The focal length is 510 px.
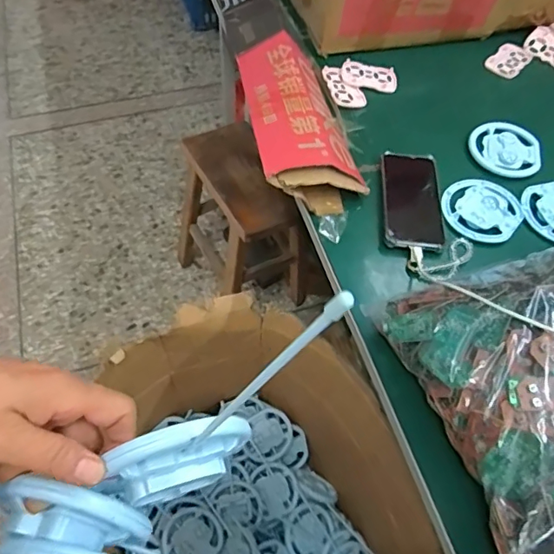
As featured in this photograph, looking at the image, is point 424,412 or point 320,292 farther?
point 320,292

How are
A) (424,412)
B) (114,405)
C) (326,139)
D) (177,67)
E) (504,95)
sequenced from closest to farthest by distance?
(114,405) < (424,412) < (326,139) < (504,95) < (177,67)

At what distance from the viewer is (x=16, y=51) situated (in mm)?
2007

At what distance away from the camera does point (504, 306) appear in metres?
0.490

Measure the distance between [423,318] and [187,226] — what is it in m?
0.952

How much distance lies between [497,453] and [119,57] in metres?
2.083

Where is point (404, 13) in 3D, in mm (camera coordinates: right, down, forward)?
(207, -429, 825)

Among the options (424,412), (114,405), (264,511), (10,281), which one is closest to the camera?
(114,405)

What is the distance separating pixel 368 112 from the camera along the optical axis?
2.602 ft

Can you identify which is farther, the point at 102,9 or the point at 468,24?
the point at 102,9

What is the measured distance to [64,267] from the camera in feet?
4.863

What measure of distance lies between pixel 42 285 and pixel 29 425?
1291 millimetres

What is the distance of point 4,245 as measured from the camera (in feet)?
4.873

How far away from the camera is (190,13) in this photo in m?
2.241

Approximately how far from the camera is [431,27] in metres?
0.864

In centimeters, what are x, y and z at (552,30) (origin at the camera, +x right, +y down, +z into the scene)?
(50.1, -44.7, 92.1)

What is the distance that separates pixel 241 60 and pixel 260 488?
2.576 feet

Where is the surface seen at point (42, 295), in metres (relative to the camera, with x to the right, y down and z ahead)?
(-0.653, 0.052, 1.414)

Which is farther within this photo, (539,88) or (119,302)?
(119,302)

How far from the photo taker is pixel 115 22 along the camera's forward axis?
7.171 ft

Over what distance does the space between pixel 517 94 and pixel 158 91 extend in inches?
58.50

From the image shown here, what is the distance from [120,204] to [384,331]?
4.281 ft

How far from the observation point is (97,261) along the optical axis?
1.502m
